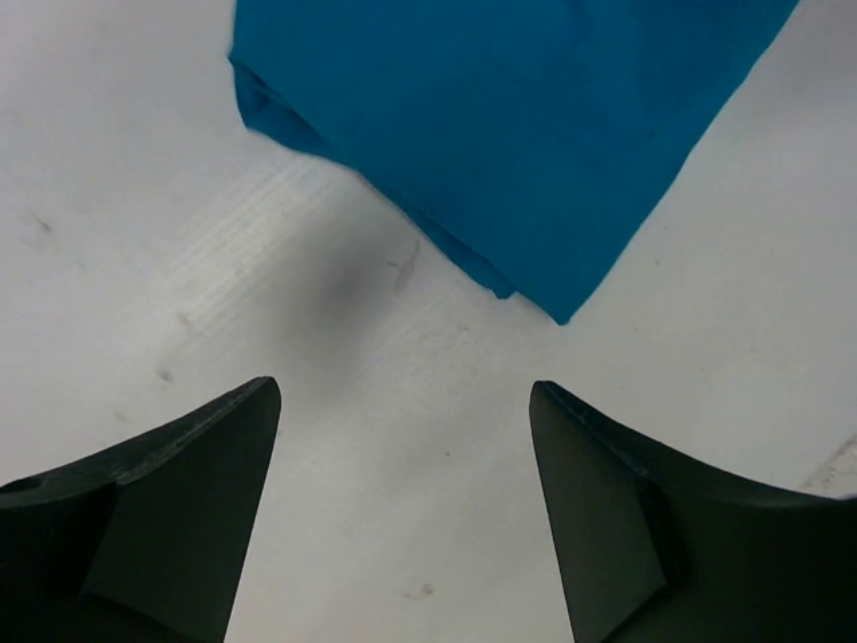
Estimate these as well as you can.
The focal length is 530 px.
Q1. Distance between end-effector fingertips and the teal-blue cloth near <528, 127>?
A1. The fingertips are 161 mm from the teal-blue cloth near <528, 127>.

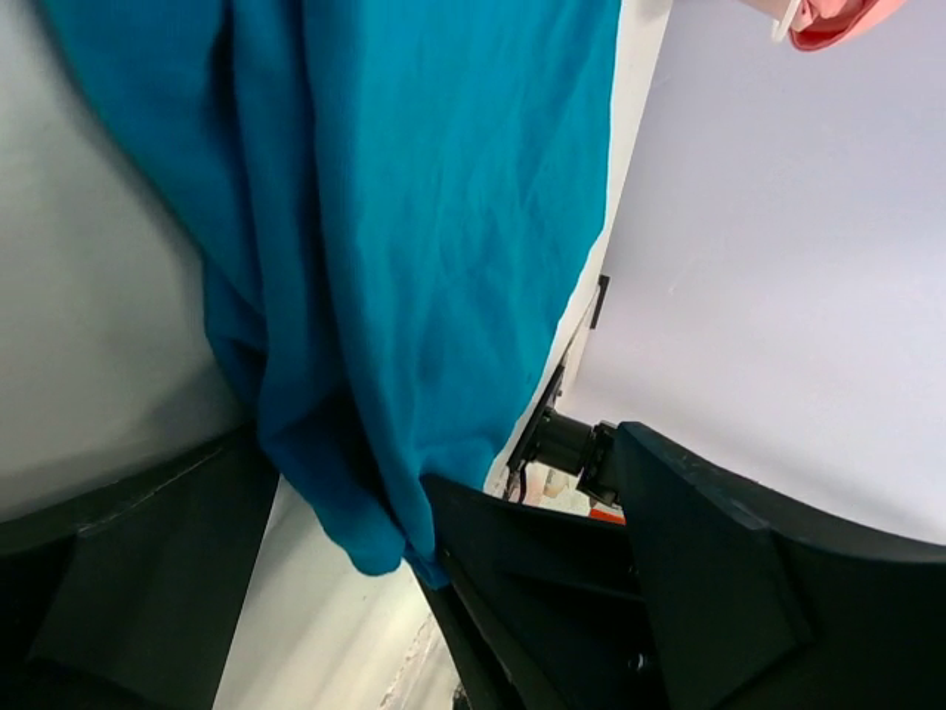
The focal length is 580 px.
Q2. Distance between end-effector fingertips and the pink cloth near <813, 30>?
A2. The fingertips are 435 mm from the pink cloth near <813, 30>.

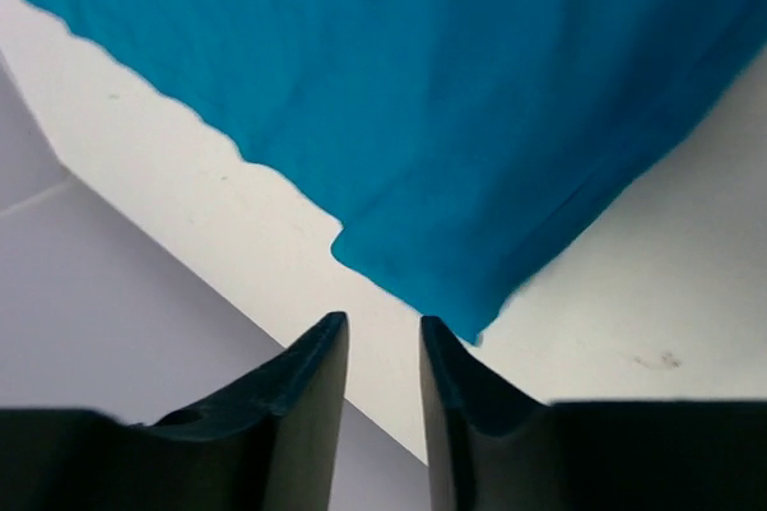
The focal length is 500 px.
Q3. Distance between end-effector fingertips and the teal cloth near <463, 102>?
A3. The fingertips are 75 mm from the teal cloth near <463, 102>.

